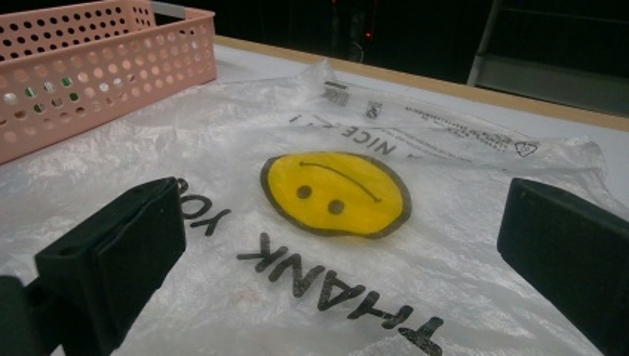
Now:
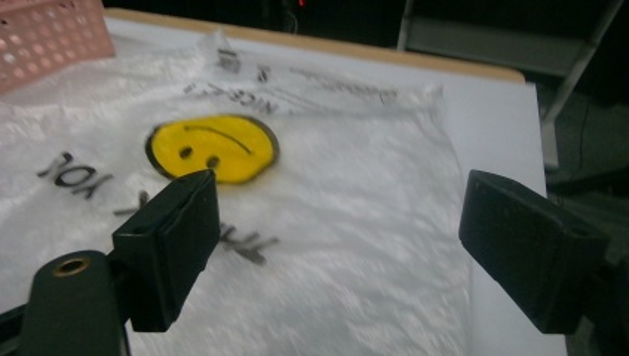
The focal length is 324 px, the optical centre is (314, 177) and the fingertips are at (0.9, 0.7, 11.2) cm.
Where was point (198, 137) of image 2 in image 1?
[316, 175]
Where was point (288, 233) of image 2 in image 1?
[451, 312]
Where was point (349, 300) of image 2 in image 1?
out of view
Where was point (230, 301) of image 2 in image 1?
out of view
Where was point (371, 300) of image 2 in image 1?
out of view
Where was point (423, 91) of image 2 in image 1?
[565, 144]
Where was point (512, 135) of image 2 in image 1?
out of view
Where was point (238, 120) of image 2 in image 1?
[357, 160]
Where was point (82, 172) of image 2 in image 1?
[198, 203]
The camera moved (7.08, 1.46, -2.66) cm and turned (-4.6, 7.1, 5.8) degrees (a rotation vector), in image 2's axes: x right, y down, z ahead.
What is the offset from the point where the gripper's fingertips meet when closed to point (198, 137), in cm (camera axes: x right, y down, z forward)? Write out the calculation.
In image 1: (316, 175)
Lens distortion: small
Without the rotation = (316, 175) rotated by (4.6, -7.1, -5.8) degrees = (274, 151)
Parallax in x = 274 - 198 = 76 px
Pixels from centre = 274 - 314 = -40 px
Depth = (focal length · move right - pixels from centre · move ahead) / parallax = (324 · 7.08 - (-40) · (-2.66)) / 76 = (2293.92 - 106.4) / 76 = 2187.52 / 76 = 28.8 cm
Right of the camera = (x - centre x) · depth / focal length = (198 - 314) · 28.8 / 324 = -10.3 cm
Down from the camera = (y - centre y) · depth / focal length = (137 - 177) · 28.8 / 324 = -3.6 cm
Offset = (right, down, depth) - fingertips = (-10.3, -3.6, 28.8) - (0.9, 0.7, 11.2) = (-11.2, -4.3, 17.6) cm
Would closing now pinch that exact spot? no
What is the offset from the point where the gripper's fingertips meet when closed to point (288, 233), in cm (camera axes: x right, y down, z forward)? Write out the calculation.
In image 1: (451, 312)
Lens distortion: small
Without the rotation = (451, 312) rotated by (4.6, -7.1, -5.8) degrees = (413, 266)
Parallax in x = 413 - 288 = 125 px
Pixels from centre = 413 - 314 = 99 px
Depth = (focal length · move right - pixels from centre · move ahead) / parallax = (324 · 7.08 - 99 · (-2.66)) / 125 = (2293.92 - (-263.34)) / 125 = 2557.26 / 125 = 20.5 cm
Right of the camera = (x - centre x) · depth / focal length = (288 - 314) · 20.5 / 324 = -1.6 cm
Down from the camera = (y - centre y) · depth / focal length = (233 - 177) · 20.5 / 324 = 3.5 cm
Offset = (right, down, depth) - fingertips = (-1.6, 3.5, 20.5) - (0.9, 0.7, 11.2) = (-2.5, 2.8, 9.3) cm
Would closing now pinch that exact spot? no
